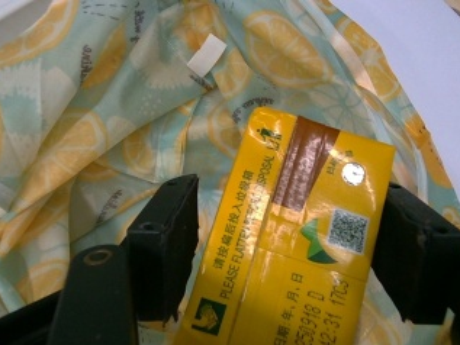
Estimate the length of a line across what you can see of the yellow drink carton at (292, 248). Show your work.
Physical size ≈ 3.8 cm
Endpoints: (216, 224), (368, 272)
Size in pixels = √((368 − 216)² + (272 − 224)²) = 159 px
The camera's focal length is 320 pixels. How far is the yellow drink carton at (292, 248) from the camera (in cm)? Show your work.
Distance = focal length × physical size / size in pixels = 320 × 3.8 / 159 = 7.6 cm
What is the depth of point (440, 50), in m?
0.224
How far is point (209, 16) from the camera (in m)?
0.158
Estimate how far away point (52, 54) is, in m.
0.118
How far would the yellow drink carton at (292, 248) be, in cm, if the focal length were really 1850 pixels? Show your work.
Distance = focal length × physical size / size in pixels = 1850 × 3.8 / 159 = 44.2 cm
